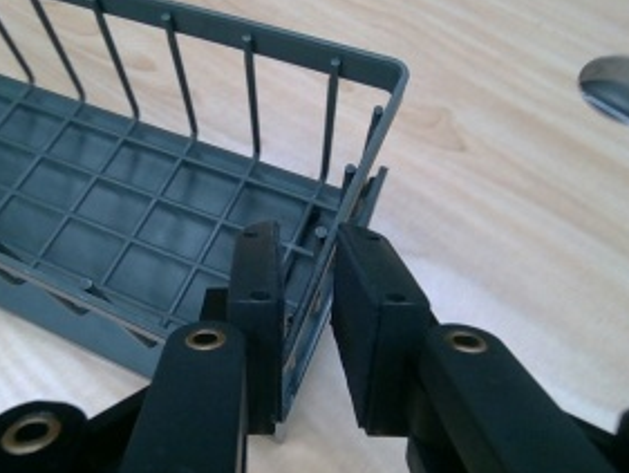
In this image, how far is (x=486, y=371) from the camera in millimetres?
68

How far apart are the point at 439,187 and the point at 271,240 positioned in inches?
6.25

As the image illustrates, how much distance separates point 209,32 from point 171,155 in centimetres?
7.2

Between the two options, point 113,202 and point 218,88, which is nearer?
point 113,202

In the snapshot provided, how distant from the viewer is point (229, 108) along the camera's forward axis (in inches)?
10.17

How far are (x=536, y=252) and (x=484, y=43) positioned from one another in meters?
0.131

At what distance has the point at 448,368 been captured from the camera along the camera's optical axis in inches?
2.68

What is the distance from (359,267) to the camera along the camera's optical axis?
8.9cm

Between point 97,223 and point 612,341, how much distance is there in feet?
0.714

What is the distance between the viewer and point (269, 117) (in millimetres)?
257

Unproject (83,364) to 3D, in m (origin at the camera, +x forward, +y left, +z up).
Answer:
(0.191, 0.095, -0.053)

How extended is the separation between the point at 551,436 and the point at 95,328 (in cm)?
17.6

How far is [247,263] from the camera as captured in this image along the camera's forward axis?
0.088 m

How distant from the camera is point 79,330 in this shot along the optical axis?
0.190 meters

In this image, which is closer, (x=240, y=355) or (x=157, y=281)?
(x=240, y=355)

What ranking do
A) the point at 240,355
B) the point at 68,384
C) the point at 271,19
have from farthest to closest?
the point at 271,19, the point at 68,384, the point at 240,355

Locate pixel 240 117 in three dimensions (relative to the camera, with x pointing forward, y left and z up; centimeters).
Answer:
(25.6, 3.9, 6.3)

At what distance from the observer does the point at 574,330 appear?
208 mm

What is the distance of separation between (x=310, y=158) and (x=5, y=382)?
0.169 meters

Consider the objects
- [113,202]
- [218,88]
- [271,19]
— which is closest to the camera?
[113,202]

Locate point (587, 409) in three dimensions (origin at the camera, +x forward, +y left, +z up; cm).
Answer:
(19.3, -10.3, -6.6)

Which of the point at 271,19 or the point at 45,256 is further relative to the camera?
the point at 271,19

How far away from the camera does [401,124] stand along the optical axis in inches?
10.10
